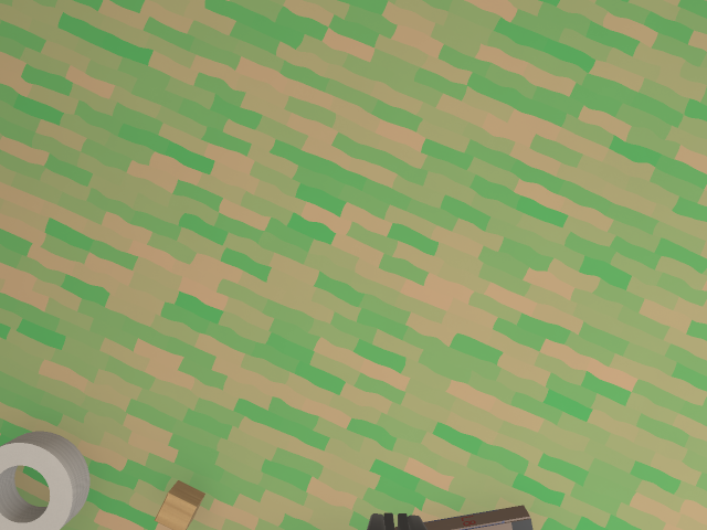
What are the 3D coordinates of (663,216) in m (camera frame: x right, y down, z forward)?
(0.170, -0.026, 0.310)

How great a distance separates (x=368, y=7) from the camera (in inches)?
12.24

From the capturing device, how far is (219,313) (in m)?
0.32

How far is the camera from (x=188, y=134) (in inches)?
12.47

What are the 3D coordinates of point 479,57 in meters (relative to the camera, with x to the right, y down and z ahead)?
(0.069, -0.114, 0.310)

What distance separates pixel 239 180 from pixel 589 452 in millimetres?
248

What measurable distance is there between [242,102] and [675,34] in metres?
0.24

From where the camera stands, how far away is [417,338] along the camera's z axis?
317 mm

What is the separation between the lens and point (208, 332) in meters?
0.32

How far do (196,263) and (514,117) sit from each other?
19.5cm

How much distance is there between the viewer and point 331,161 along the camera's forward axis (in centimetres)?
31.5

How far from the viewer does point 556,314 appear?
314mm

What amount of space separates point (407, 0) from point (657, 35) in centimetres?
13.7

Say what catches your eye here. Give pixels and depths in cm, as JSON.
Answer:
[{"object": "block", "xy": [179, 507], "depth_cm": 30.7}]

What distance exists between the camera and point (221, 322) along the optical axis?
1.050ft
